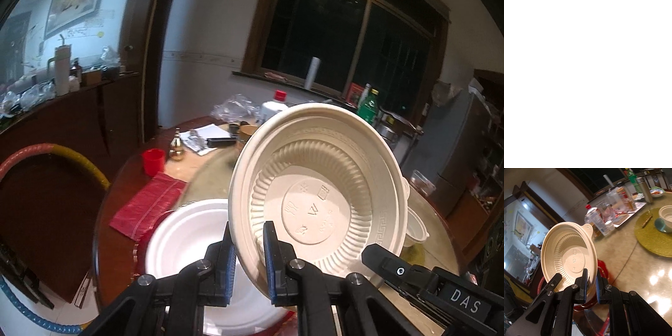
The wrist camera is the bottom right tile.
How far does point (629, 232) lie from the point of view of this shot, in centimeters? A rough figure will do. Point (629, 232) lies at roughly 36 centimeters from the camera.
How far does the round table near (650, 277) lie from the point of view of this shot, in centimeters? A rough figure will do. The round table near (650, 277) lies at roughly 18 centimeters from the camera.
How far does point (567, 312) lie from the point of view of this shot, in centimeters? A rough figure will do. Point (567, 312) lies at roughly 5 centimeters from the camera.
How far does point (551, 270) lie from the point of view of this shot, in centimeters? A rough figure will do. Point (551, 270) lies at roughly 17 centimeters from the camera.
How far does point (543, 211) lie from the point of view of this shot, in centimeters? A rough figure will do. Point (543, 211) lies at roughly 123 centimeters from the camera.
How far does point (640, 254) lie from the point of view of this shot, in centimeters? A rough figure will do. Point (640, 254) lies at roughly 25 centimeters from the camera.
